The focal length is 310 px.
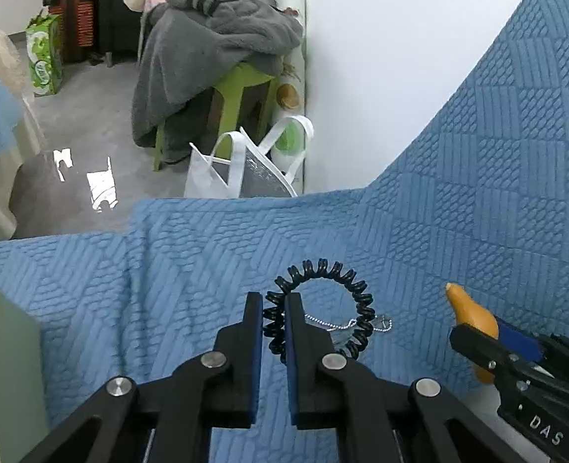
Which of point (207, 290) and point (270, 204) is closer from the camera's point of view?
point (207, 290)

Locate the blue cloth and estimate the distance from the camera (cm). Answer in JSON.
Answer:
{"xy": [185, 272], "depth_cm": 32.6}

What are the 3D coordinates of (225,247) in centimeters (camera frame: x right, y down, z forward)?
(-7.1, 2.0, 36.4)

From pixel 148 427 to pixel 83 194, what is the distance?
0.94 meters

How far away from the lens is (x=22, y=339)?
185mm

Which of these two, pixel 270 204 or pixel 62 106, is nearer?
pixel 270 204

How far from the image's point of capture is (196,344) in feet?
0.94

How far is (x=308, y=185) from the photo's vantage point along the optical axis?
87.1 cm

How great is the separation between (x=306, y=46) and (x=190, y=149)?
48.2 centimetres

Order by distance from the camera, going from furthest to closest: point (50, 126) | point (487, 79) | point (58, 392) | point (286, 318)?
1. point (50, 126)
2. point (487, 79)
3. point (58, 392)
4. point (286, 318)

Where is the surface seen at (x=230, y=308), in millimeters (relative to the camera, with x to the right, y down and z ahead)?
(-59, 84, 322)

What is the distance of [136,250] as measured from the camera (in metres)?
0.31

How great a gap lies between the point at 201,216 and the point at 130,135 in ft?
2.66

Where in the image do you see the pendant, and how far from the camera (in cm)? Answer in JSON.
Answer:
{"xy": [471, 313], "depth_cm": 16.1}

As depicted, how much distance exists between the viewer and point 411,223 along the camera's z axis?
39.9 cm

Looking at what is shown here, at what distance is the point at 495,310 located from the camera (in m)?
0.29

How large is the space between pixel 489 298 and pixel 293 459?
0.28m

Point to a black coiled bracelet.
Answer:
(363, 309)

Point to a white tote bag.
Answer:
[245,169]

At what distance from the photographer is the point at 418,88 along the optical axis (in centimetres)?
46.7

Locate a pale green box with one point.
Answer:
(12, 366)

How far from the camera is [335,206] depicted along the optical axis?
462mm
